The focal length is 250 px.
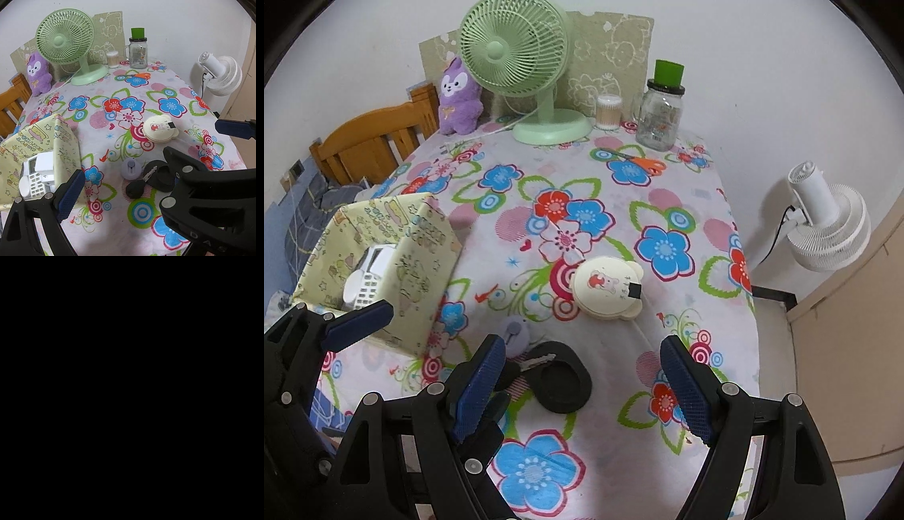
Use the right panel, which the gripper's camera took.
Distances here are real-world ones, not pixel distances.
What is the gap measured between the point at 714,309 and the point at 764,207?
24.44 inches

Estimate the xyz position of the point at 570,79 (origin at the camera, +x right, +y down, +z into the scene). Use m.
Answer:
(-0.028, -0.455, 0.442)

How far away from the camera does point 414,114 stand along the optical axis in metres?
0.481

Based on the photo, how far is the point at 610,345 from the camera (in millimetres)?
232

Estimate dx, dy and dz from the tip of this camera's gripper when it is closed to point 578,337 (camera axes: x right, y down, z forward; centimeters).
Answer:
(-0.5, 2.6, 10.7)

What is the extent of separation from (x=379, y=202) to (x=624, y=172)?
1.193ft

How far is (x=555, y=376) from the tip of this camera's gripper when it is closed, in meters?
0.103

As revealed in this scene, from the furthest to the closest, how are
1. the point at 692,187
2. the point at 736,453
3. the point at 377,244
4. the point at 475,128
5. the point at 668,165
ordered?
the point at 475,128 → the point at 668,165 → the point at 692,187 → the point at 377,244 → the point at 736,453

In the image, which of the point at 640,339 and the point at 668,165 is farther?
the point at 668,165

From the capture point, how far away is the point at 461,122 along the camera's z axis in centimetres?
45.2

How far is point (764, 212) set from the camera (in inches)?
24.68

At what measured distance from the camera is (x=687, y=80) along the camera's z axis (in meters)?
0.386

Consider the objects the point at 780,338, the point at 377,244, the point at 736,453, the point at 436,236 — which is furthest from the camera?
the point at 780,338

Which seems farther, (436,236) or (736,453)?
(436,236)

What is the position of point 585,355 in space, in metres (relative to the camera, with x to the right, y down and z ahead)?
(0.003, 0.078, 0.226)

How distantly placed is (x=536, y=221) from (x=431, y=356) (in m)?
0.213

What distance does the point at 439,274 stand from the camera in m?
0.239

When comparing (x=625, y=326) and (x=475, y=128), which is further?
(x=475, y=128)

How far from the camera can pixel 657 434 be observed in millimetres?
184

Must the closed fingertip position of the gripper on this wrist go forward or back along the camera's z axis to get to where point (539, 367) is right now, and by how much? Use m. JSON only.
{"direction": "forward", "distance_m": 0.084}

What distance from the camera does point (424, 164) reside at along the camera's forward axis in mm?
413

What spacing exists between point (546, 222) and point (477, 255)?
101 mm

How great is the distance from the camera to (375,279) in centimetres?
23.2

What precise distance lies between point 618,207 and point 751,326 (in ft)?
0.782

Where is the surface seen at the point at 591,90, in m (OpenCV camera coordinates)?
(0.023, -0.431, 0.461)

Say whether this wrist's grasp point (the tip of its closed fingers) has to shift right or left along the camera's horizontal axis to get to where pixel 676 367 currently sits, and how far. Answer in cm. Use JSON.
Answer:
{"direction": "right", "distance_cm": 3.8}

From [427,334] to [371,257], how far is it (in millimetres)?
183
